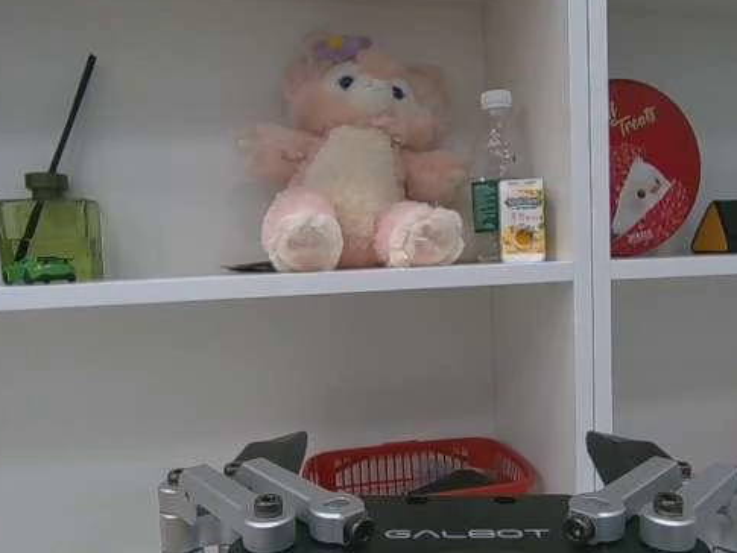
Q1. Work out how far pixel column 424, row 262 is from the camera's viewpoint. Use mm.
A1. about 557 millimeters

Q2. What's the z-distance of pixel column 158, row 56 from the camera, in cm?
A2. about 71.9 centimeters

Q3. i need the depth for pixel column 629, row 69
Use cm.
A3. about 78.8 centimeters

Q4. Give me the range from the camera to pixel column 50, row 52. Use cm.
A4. about 70.5 centimeters

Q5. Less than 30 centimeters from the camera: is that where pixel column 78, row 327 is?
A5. no

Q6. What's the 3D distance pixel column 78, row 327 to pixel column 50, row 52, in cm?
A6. about 30.9 centimeters

